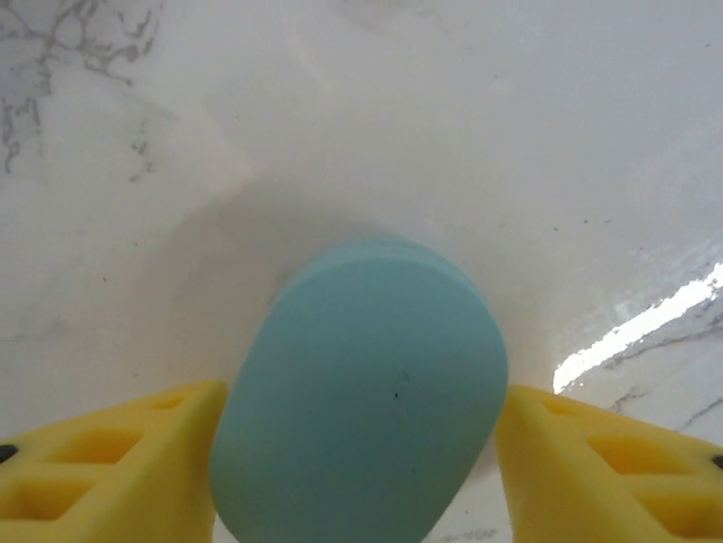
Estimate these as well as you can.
As the crow flies, the surface at (x=619, y=257) to the surface at (x=661, y=233) is 9 mm.
As the crow flies, the surface at (x=62, y=444) to the surface at (x=651, y=506) is 78 mm.
As the crow flies, the surface at (x=379, y=371) to the surface at (x=80, y=115) is 72 mm.
The camera sees the surface at (x=619, y=257) at a depth of 88 mm.
The distance from the camera to the surface at (x=661, y=233) is 87 mm.
The distance between the lens and the surface at (x=379, y=371) is 64 mm.
